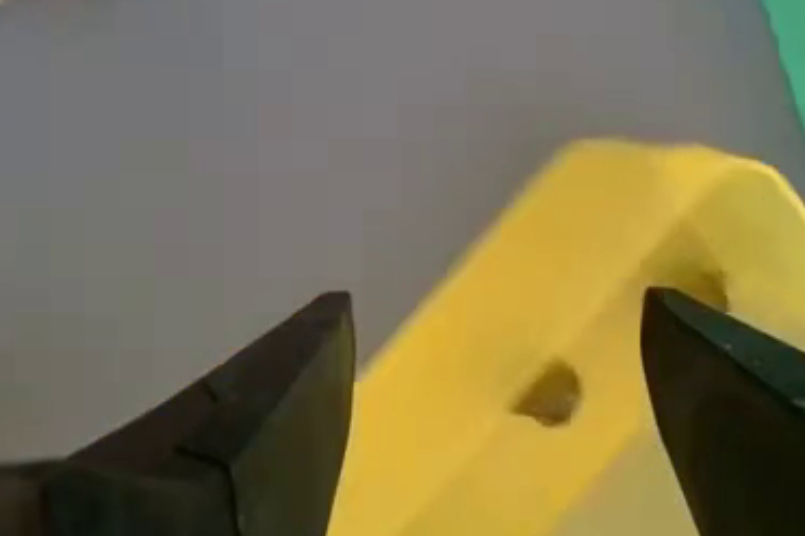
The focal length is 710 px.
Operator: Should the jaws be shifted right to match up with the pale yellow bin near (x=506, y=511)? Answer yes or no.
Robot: Yes
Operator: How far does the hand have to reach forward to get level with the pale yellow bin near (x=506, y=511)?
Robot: 4.3 in
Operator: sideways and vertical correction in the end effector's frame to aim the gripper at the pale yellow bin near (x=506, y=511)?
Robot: Right by 0.7 in, then down by 5.3 in
